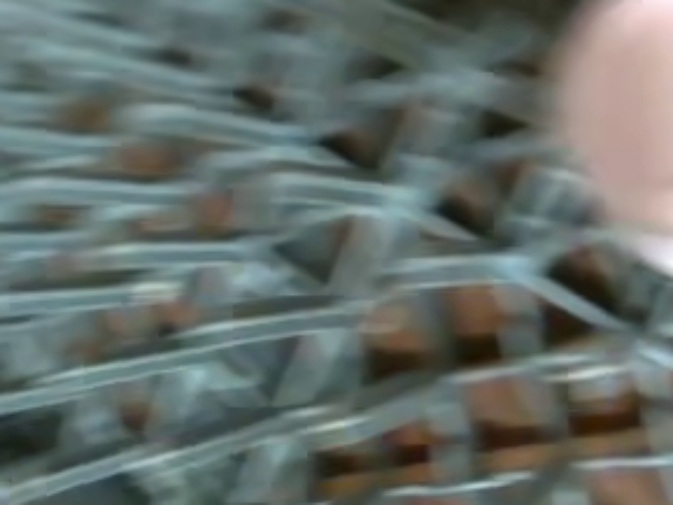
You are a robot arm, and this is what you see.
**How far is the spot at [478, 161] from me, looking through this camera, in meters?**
~0.27 m

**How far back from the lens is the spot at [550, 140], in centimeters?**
~25 cm

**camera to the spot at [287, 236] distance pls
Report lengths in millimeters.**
~316 mm

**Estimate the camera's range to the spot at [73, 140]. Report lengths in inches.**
~15 in

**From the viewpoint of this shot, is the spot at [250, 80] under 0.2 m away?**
no

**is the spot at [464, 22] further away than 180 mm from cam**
yes

